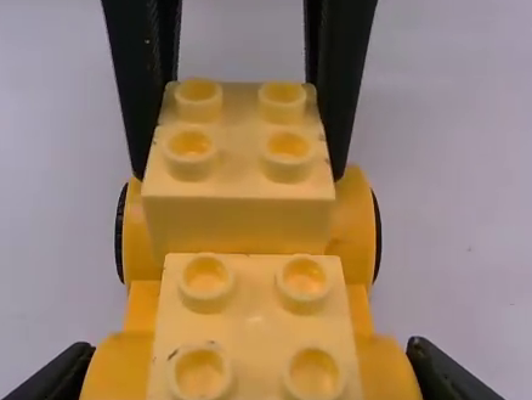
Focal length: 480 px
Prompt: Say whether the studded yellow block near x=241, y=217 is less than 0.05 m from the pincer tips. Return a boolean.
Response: true

